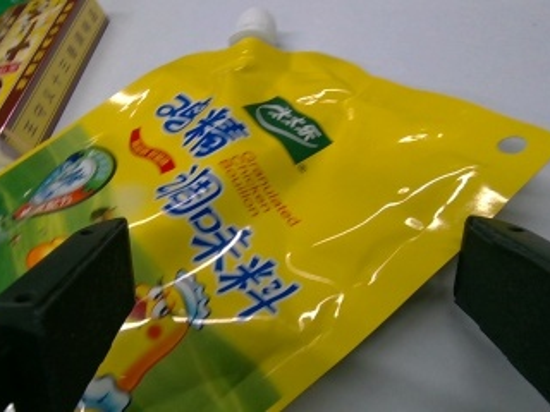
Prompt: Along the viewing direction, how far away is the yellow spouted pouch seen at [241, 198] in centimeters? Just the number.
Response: 12.4

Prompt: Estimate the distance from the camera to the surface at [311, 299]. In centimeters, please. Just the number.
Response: 10.7

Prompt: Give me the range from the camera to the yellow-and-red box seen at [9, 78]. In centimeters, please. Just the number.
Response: 19.6

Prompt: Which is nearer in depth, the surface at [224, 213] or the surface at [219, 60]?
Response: surface at [224, 213]

